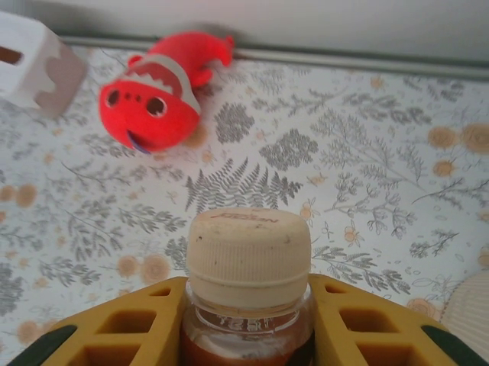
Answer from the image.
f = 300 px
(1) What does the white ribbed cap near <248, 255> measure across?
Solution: 3.2cm
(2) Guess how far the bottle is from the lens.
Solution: 7.0cm
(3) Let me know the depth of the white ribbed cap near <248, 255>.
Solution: 7.0cm
